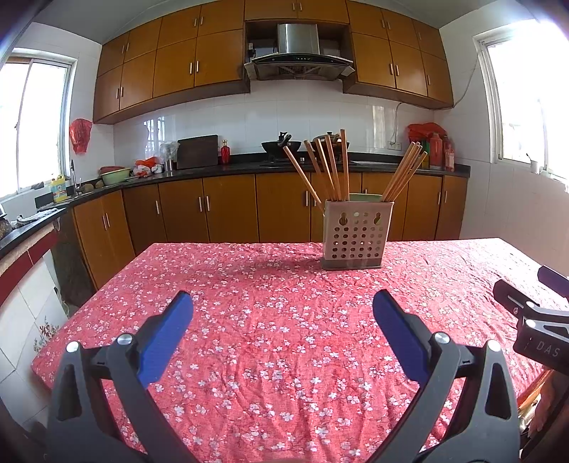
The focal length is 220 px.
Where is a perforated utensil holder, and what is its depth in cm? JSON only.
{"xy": [356, 225], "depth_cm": 40.4}
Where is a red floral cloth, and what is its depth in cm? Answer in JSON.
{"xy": [283, 364], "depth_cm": 23.1}
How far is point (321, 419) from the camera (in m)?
0.16
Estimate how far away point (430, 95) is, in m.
1.43
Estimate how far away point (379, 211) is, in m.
0.39
